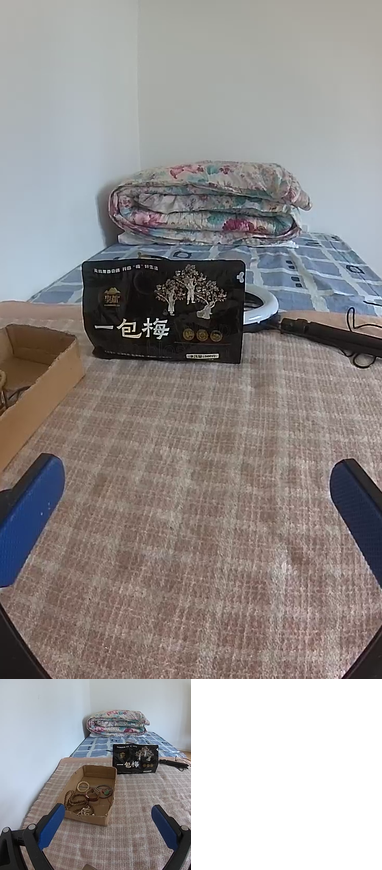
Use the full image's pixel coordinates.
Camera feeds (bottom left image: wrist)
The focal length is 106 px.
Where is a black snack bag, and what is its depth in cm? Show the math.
Location: (135, 759)
Edges: (134, 743), (136, 773)
Span in pixels = √((136 − 134)² + (773 − 743)²) = 30 px
Physical span ≈ 14.8 cm
Depth = focal length × physical span / span in pixels = 106 × 14.8 / 30 = 52.3 cm
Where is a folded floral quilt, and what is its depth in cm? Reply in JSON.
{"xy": [116, 723], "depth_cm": 112.2}
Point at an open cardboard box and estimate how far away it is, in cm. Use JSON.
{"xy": [79, 776], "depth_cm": 46.9}
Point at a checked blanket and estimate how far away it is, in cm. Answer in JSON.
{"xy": [132, 804], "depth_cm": 36.9}
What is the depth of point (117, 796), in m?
0.41
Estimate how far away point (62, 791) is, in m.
0.35
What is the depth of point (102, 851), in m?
0.23
